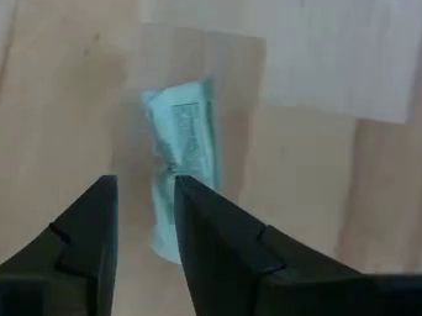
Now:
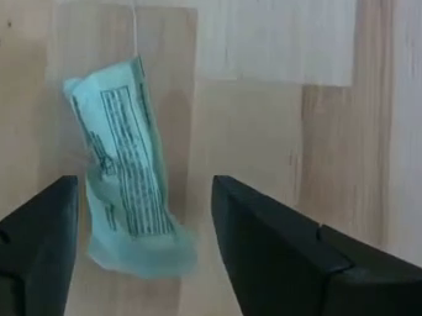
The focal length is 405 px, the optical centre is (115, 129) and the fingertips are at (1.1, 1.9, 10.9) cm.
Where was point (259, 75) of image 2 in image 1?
[318, 105]
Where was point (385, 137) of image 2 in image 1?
out of view
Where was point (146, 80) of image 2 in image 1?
[214, 99]
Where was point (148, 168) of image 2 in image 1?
[209, 176]
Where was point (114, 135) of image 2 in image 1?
[181, 145]
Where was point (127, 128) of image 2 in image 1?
[193, 140]
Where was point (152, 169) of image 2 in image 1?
[212, 177]
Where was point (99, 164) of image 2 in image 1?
[166, 168]
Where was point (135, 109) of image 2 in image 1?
[201, 124]
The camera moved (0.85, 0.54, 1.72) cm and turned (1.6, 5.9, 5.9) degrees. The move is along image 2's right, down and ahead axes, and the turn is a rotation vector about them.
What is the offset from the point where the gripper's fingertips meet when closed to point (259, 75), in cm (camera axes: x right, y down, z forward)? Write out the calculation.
Match in image 1: (318, 105)
Lens distortion: small
With the camera's turn undone = (318, 105) rotated by (-1.6, -5.9, -5.9) degrees = (265, 99)
Disparity in y = 99 - 75 = 24 px
Pixels from centre = 99 - 129 = -30 px
Depth = (focal length * move down - pixels from centre * move ahead) / disparity = (405 * 0.54 - (-30) * 1.72) / 24 = (218.7 - (-51.6)) / 24 = 270.3 / 24 = 11.3 cm
Right of the camera = (x - centre x) * depth / focal length = (259 - 115) * 11.3 / 405 = 4.0 cm
Down from the camera = (y - centre y) * depth / focal length = (75 - 129) * 11.3 / 405 = -1.5 cm
From the fingertips = (right, down, depth) - fingertips = (4.0, -1.5, 11.3) - (1.1, 1.9, 10.9) = (2.9, -3.4, 0.4) cm
Would closing now pinch that exact spot? no
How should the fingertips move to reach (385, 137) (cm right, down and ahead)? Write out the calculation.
Match in image 1: out of view, so can't triangulate
Depth by eye ~ 11.0 cm
Right of the camera = (x - centre x) * depth / focal length = (385 - 115) * 11.0 / 405 = 7.3 cm
Down from the camera = (y - centre y) * depth / focal length = (137 - 129) * 11.0 / 405 = 0.2 cm
From the fingertips = (right, down, depth) - fingertips = (7.3, 0.2, 11.0) - (1.1, 1.9, 10.9) = (6.2, -1.7, 0.1) cm
Would closing now pinch that exact spot? no
